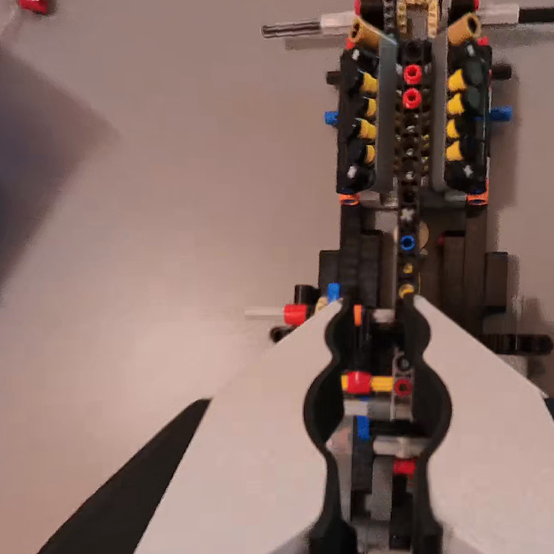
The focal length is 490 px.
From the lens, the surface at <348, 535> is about 178 millimetres away.
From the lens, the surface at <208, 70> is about 232 millimetres away.
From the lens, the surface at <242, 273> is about 214 millimetres away.
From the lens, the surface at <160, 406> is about 215 millimetres away.
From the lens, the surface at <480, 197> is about 175 millimetres away.
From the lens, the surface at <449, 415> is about 83 millimetres away.
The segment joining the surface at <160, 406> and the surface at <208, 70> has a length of 142 millimetres.
